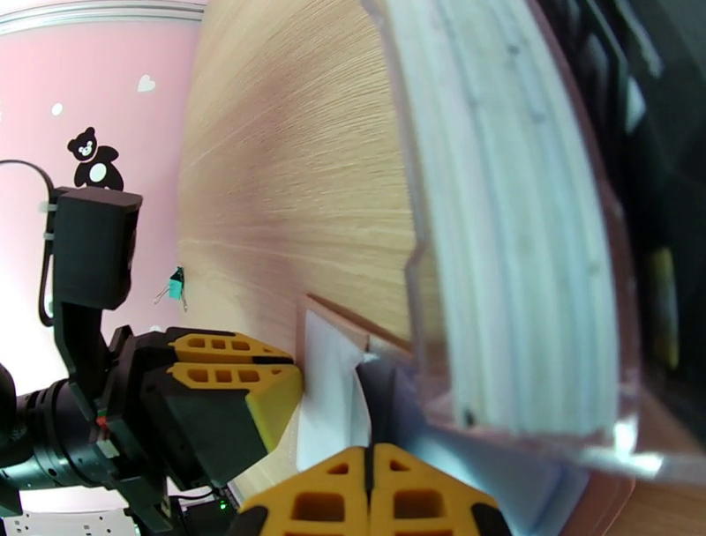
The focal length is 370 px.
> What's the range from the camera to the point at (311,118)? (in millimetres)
Approximately 165 mm.
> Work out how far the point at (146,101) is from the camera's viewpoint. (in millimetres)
Approximately 504 mm.
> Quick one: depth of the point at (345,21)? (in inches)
Approximately 5.5 in.
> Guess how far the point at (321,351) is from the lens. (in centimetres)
Approximately 16.8 cm.
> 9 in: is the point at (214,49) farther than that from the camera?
Yes.
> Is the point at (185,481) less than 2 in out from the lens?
No.
